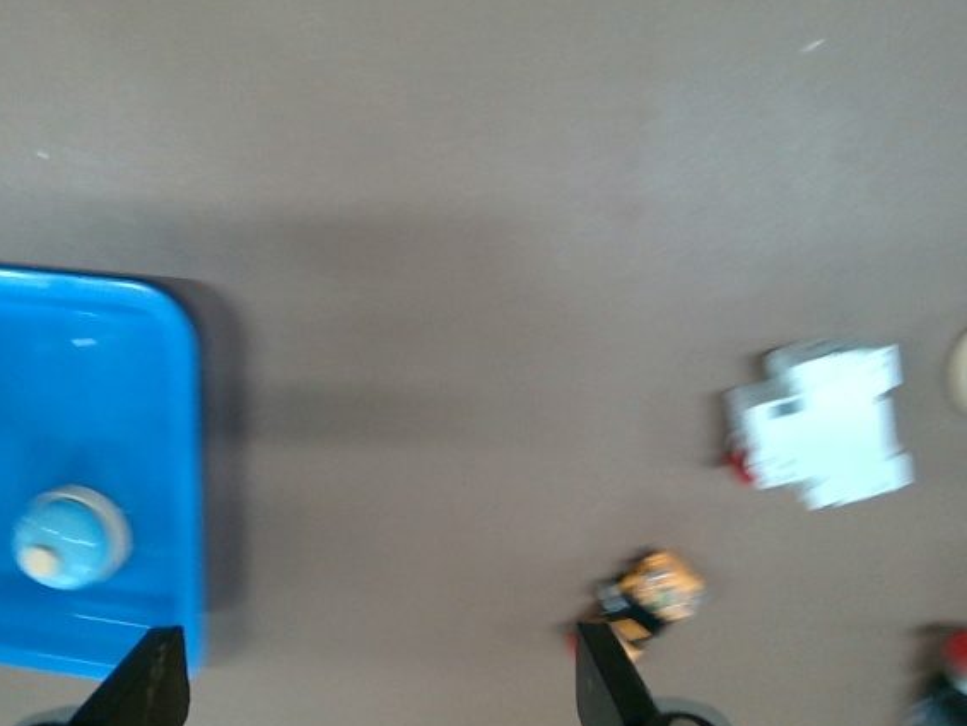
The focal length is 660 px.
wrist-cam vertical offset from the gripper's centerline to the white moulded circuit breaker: up 1.0 inches
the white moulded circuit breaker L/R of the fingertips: right
